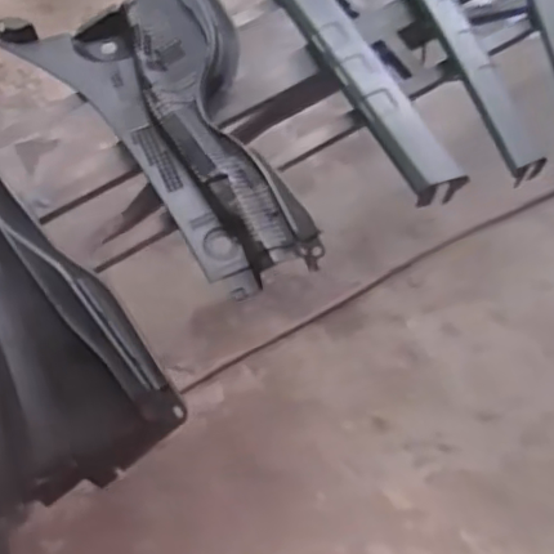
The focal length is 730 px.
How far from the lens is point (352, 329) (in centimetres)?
148.8

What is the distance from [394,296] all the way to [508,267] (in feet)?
0.820

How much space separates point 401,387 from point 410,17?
2.239 feet

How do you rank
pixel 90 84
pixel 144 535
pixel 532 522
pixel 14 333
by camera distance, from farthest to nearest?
pixel 532 522
pixel 144 535
pixel 90 84
pixel 14 333

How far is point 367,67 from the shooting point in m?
1.115

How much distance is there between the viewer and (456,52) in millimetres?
1149

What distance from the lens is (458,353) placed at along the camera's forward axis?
4.978 feet

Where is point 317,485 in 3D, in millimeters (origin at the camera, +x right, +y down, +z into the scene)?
(69, 384, 1376)

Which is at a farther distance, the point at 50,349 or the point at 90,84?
the point at 90,84

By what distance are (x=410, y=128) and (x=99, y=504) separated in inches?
33.04

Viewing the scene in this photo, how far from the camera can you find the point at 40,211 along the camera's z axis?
38.15 inches

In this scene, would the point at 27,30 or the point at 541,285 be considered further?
the point at 541,285

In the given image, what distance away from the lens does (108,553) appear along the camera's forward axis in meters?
1.268

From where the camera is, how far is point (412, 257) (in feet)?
4.991

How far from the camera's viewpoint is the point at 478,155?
147.8cm

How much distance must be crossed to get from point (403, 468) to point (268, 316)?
37.5 cm

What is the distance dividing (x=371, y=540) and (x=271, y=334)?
0.414 meters

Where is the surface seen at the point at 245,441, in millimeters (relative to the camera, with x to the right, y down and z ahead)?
(-64, 312, 1391)

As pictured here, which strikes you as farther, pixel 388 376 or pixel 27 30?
pixel 388 376

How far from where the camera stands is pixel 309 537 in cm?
133.7

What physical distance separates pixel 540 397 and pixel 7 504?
106.1cm

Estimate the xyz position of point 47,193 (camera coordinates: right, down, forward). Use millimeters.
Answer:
(-320, -116, 972)

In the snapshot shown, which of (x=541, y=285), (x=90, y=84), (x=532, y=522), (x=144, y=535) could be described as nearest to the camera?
(x=90, y=84)
